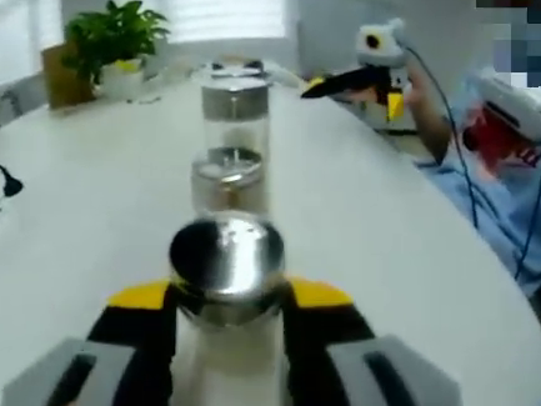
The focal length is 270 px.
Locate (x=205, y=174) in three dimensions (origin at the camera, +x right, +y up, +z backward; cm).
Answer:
(-3.5, 1.5, -13.8)

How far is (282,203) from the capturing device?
27.0 centimetres

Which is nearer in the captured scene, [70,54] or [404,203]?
[404,203]

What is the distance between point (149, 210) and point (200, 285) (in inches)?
7.73

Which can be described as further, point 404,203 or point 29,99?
point 29,99

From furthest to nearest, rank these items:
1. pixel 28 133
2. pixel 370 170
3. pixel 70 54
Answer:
pixel 70 54, pixel 28 133, pixel 370 170

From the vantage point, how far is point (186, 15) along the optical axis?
1.828m

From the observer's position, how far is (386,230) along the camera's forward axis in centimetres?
23.5

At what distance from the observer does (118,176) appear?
30.2cm

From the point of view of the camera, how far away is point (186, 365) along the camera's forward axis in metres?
0.128

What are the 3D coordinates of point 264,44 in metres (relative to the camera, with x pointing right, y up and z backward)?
(-0.016, 1.434, -2.067)

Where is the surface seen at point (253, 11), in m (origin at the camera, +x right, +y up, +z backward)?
(-0.099, 1.696, -1.880)

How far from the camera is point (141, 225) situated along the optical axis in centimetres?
22.8

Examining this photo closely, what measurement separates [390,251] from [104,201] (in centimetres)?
30.0

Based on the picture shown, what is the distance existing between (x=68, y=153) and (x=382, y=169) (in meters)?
0.524

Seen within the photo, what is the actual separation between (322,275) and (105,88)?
89.9 cm

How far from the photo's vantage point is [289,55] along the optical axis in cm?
214.8

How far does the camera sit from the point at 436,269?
19.0 centimetres

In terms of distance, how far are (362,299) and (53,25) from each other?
338.2cm

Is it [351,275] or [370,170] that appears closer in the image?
[351,275]

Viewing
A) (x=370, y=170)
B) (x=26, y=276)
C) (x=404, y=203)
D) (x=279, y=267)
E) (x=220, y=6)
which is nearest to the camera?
(x=279, y=267)

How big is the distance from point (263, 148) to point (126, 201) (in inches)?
6.54

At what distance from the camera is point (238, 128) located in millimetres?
186
